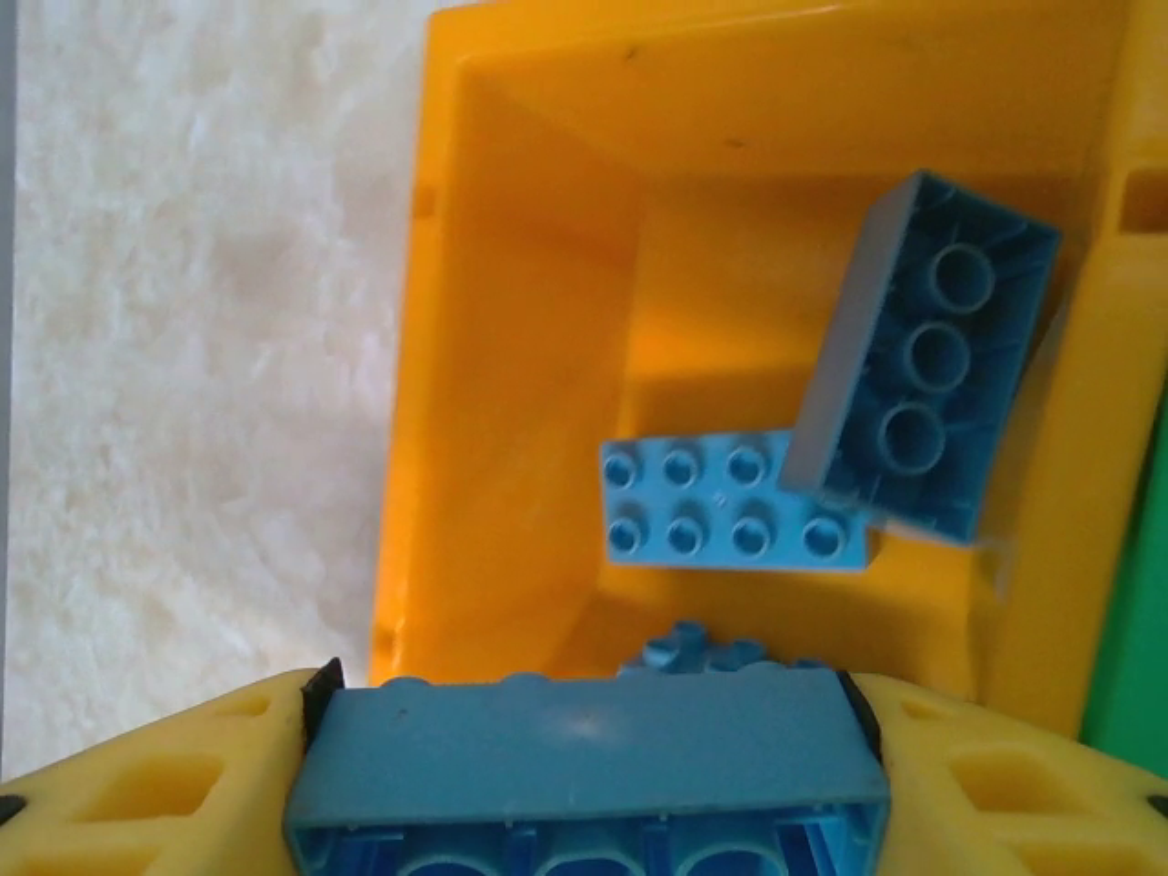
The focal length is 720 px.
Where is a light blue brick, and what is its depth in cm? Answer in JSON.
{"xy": [584, 776], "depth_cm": 7.3}
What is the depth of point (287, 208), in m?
0.276
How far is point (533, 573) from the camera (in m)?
0.180
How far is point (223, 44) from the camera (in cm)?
29.1
